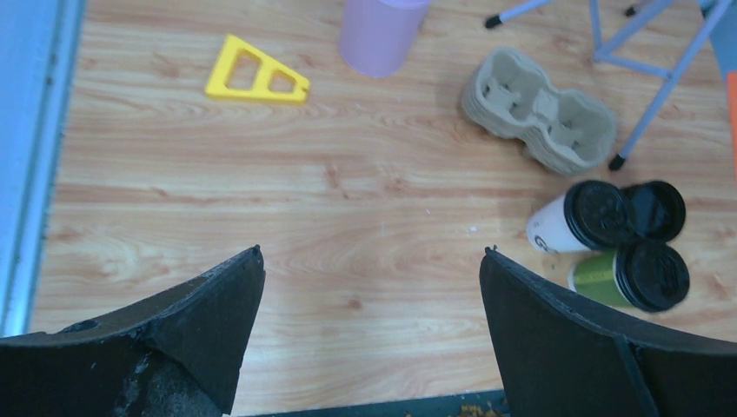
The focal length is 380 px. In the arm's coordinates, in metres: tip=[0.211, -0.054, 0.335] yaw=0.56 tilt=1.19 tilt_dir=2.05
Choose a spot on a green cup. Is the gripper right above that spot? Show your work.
Green cup: at (635, 275)
Going straight down, the gripper lands at: (316, 302)
Offset right in the image ≈ 0.357 m
Offset up in the image ≈ 0.030 m
Image right, in the arm's axes = (cos(yaw), sin(yaw)) = (cos(0.56), sin(0.56)) = (0.847, 0.531)
Image up, in the arm's axes = (-sin(yaw), cos(yaw)) = (-0.531, 0.847)
Move = offset right · image right + offset up · image up = 0.357 · (0.847, 0.531) + 0.030 · (-0.531, 0.847) = (0.286, 0.215) m
New position = tip + move = (0.211, -0.054) + (0.286, 0.215) = (0.497, 0.161) m
Length of the move = √(0.286² + 0.215²) = 0.358 m
Lined up (within 0.02 m)? 0.358 ≥ 0.02, so no
